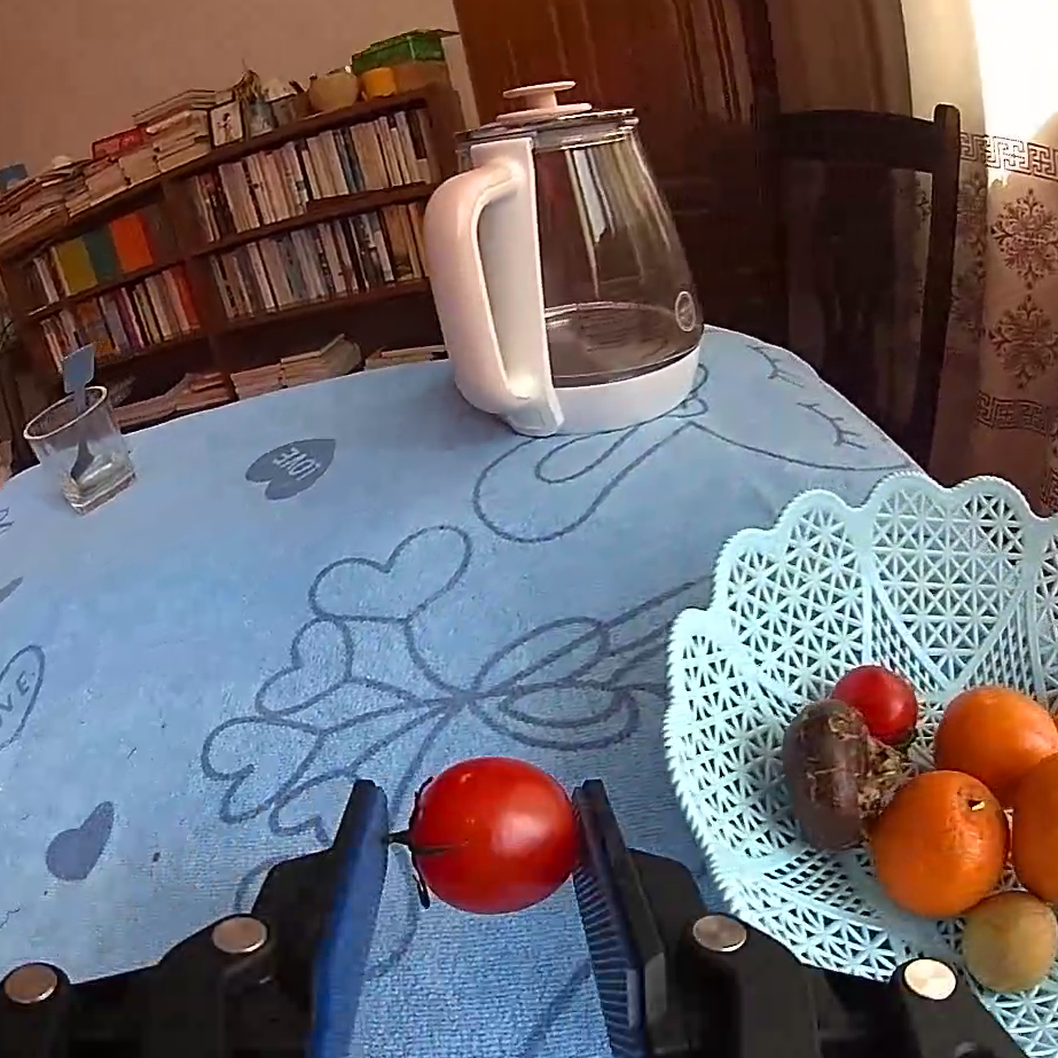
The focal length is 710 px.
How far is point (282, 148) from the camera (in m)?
1.542
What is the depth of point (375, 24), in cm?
135.7
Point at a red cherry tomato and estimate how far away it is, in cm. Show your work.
Pixel: (490, 835)
Endpoints: (413, 858), (572, 811)
Span in the image = √((572 − 413)² + (858 − 811)²) = 166 px
Physical span ≈ 2.7 cm
Distance = focal length × physical span ÷ span in the image = 710 × 2.7 ÷ 166 = 11.5 cm
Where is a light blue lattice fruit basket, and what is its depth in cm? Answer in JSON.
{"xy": [948, 586], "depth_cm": 21.5}
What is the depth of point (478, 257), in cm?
30.3
